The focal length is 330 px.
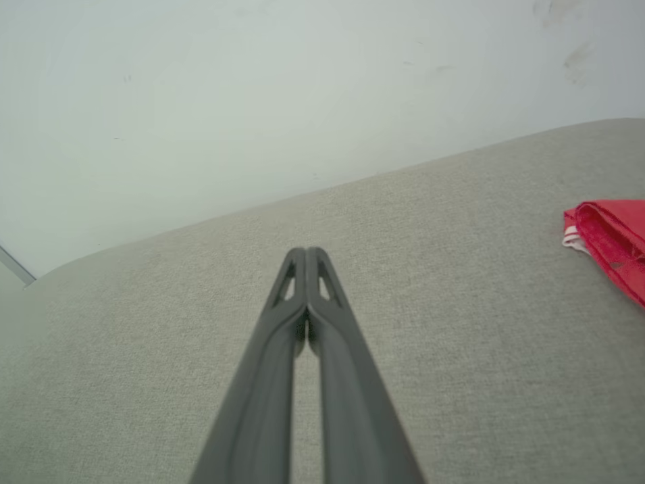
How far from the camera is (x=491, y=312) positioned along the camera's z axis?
24.0 centimetres

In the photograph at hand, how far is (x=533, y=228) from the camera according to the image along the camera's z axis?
0.955ft

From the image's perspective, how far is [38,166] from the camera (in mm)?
737

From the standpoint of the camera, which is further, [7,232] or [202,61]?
[7,232]

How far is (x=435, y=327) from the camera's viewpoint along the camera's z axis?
24.4 centimetres

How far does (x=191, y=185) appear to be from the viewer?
73.0 cm

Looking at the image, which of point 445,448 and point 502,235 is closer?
point 445,448

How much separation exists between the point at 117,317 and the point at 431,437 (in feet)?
1.220

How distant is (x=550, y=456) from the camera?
0.173 metres

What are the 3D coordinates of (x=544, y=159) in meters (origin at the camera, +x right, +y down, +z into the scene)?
(0.245, -0.091, 0.372)

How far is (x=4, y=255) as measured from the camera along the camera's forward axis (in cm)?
93.0

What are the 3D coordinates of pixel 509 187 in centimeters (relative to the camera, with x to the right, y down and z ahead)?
(19.3, -5.7, 34.8)

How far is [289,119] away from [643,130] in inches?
20.04

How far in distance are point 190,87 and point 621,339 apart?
2.258ft

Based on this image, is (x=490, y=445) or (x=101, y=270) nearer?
(x=490, y=445)

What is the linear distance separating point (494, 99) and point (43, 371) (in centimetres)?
77.2

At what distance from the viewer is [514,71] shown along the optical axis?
0.550 metres

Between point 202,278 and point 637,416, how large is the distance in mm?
384

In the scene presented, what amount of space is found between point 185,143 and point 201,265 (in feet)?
1.216

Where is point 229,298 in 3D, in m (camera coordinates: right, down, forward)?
(-0.099, 0.059, 0.344)

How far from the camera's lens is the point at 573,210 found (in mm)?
280

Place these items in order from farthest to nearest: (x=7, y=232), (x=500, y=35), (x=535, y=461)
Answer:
(x=7, y=232), (x=500, y=35), (x=535, y=461)

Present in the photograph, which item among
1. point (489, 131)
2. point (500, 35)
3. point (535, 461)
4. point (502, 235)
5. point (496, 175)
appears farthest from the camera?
point (489, 131)
